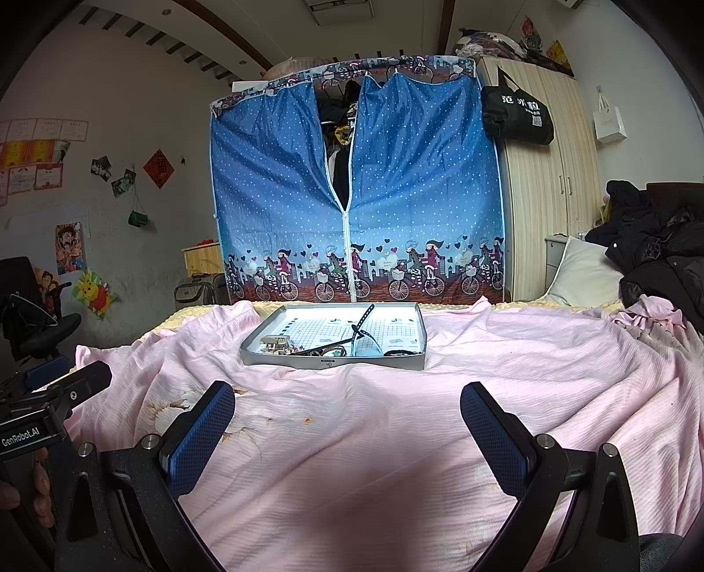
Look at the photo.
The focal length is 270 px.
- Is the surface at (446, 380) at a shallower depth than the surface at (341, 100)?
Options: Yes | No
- Yes
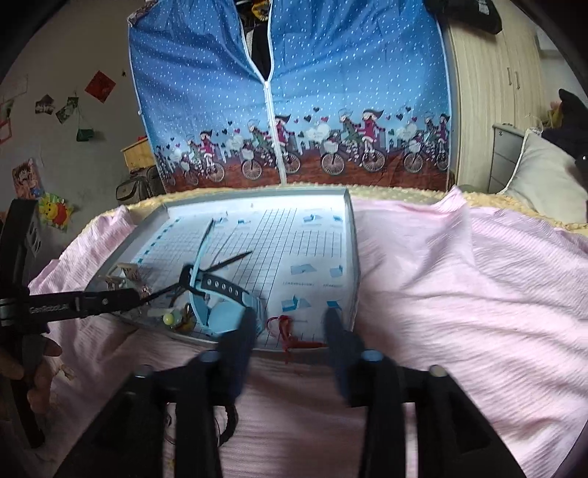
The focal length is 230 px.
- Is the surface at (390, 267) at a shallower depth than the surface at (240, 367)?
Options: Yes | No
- No
